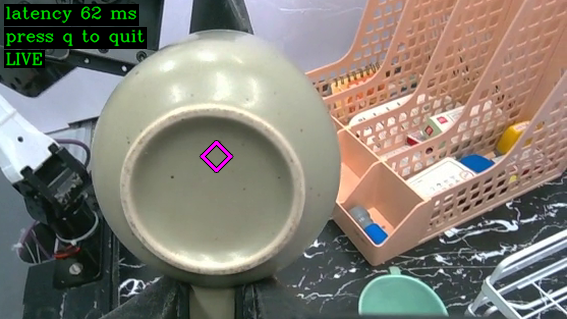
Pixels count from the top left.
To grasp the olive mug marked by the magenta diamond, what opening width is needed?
It measures about 5.9 centimetres.
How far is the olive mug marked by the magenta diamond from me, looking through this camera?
About 8.5 centimetres from the camera.
